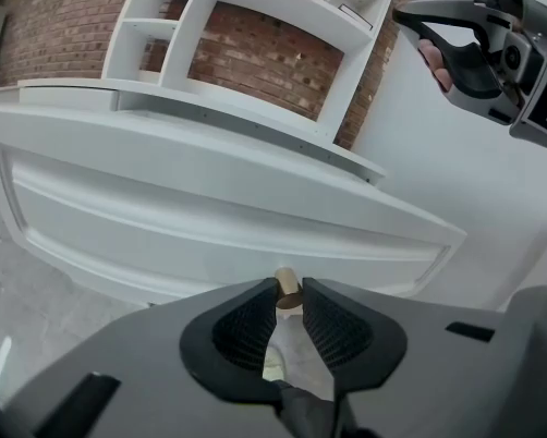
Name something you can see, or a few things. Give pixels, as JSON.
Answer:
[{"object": "small tan knob", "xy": [288, 288]}]

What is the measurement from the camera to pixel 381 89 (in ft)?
2.21

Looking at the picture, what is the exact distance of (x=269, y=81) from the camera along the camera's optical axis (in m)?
0.67

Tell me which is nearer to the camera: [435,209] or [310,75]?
[435,209]

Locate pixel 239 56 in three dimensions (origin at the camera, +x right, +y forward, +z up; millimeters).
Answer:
(-193, 572, 788)

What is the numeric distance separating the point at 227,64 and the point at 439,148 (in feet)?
3.48

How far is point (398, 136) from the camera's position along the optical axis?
0.62 meters

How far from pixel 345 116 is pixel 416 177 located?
55.4cm

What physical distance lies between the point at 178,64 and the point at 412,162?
3.555 ft

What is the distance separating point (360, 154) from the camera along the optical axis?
87.0 centimetres

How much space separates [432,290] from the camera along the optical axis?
42.3 centimetres

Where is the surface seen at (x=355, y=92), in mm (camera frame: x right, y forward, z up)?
(479, 720, 744)

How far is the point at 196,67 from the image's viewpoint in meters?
0.57

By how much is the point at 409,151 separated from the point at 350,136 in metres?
0.41

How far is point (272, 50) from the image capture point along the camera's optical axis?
1.866 feet

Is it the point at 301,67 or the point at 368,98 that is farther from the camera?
the point at 368,98

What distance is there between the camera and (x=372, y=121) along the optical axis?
0.77 m
